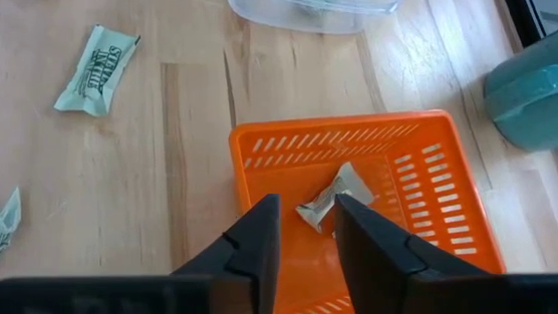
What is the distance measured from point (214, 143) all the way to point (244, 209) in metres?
0.076

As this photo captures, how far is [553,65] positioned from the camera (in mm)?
247

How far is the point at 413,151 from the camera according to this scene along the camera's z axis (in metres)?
0.236

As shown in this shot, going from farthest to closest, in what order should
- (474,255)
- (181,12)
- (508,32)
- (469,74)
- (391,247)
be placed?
(508,32) → (469,74) → (181,12) → (474,255) → (391,247)

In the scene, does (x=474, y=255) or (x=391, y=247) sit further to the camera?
(x=474, y=255)

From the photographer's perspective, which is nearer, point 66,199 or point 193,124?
point 66,199

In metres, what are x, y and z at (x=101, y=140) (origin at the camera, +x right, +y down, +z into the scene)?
(-0.103, -0.009, 0.191)

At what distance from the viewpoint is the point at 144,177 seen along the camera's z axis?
19.3 centimetres

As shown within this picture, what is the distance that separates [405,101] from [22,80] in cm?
27.5

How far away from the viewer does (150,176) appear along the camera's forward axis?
194mm

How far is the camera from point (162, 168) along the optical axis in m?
0.198

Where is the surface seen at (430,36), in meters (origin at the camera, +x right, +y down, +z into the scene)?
(0.151, -0.121, 0.324)

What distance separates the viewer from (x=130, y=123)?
19.9 centimetres

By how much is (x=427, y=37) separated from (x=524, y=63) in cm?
8.8

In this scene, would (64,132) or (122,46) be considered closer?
(64,132)

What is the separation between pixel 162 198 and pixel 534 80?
0.283m

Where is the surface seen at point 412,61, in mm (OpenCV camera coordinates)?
(126, -89, 304)

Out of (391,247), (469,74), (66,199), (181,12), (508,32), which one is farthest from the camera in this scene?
(508,32)

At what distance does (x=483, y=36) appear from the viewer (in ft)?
1.166

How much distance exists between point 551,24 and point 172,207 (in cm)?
47.2

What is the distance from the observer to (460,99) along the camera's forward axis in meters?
0.311

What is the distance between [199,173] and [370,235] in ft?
0.479

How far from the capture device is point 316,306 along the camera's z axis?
0.200 m
